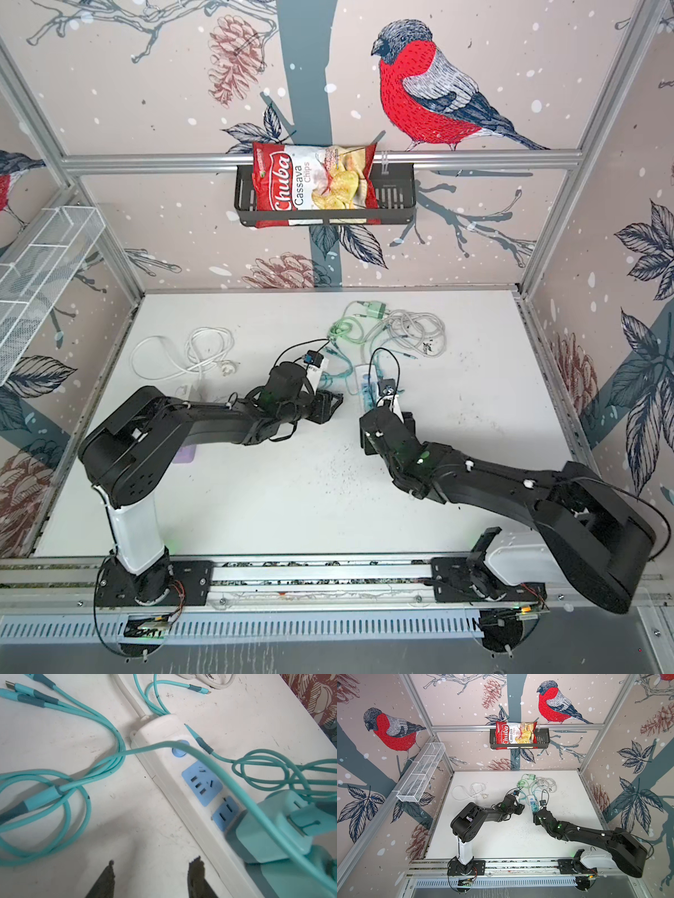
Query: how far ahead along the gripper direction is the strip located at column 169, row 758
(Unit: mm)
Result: 72 mm.
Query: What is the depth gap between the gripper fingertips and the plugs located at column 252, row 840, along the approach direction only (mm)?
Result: 20 mm.
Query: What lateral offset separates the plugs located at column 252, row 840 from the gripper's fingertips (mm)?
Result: Right 71 mm.
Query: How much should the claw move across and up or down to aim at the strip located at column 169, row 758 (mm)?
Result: Right 19 mm and up 40 mm.
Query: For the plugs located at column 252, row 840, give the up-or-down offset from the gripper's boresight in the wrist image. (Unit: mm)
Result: Up 3 mm.
